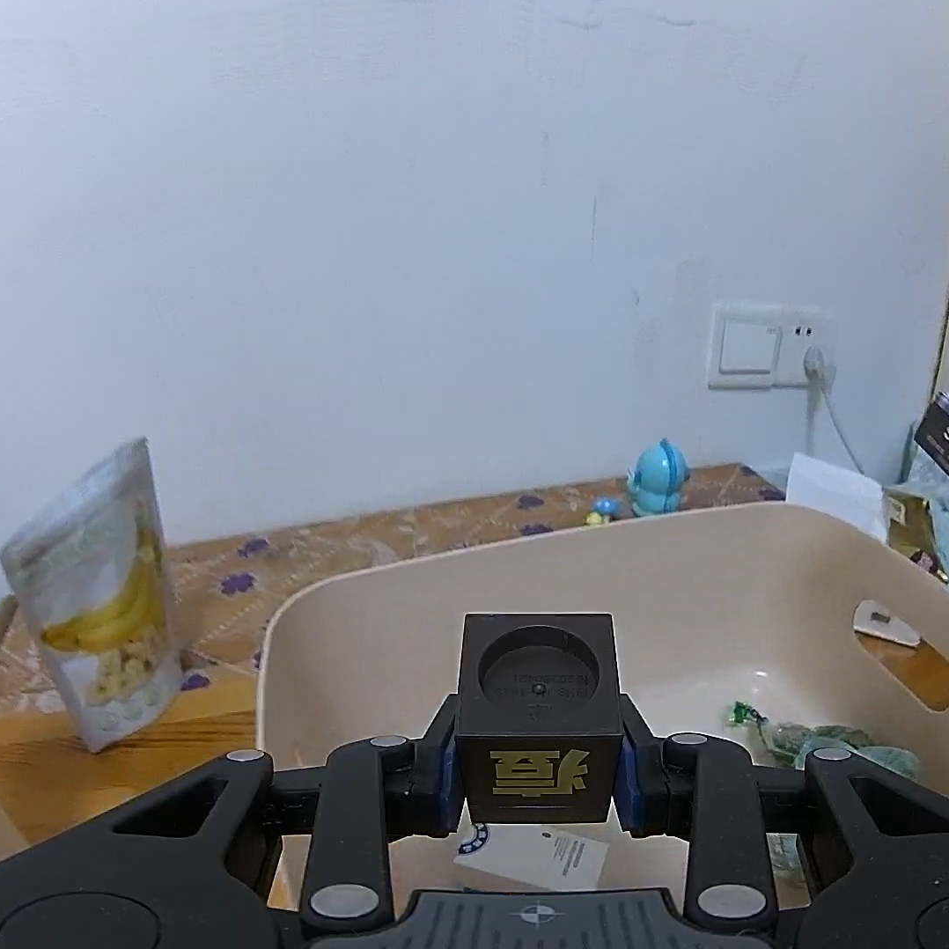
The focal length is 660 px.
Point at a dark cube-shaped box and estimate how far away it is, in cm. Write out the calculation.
Pixel: (539, 726)
Edges: (457, 719), (622, 719)
Size in the image = 622 - 457 = 165 px
Physical size ≈ 3.0 cm
Depth = focal length · physical size / size in the image = 660 · 3.0 / 165 = 12.0 cm
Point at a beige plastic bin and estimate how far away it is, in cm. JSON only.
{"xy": [717, 559], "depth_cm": 35.3}
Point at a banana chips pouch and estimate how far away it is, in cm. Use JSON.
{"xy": [101, 603], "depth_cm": 30.3}
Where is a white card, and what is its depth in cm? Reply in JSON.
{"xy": [541, 858], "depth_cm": 24.5}
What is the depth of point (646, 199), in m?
0.525
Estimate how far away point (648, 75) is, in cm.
46.2
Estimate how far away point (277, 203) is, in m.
0.423
